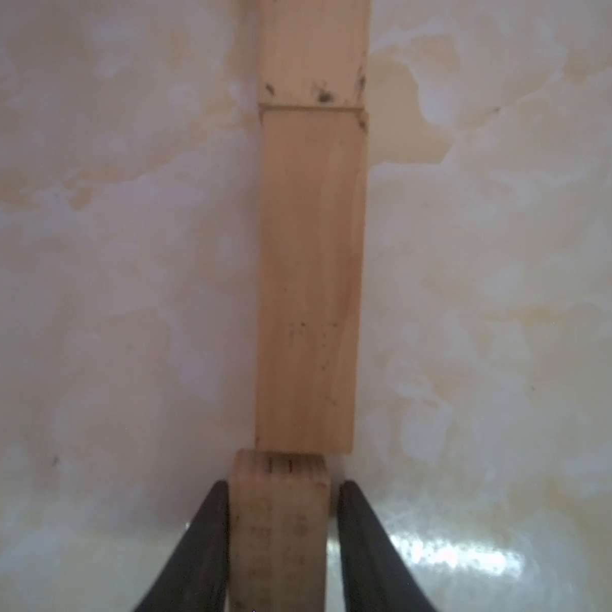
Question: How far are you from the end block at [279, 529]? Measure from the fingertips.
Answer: Around 0.6 inches to the end block at [279, 529].

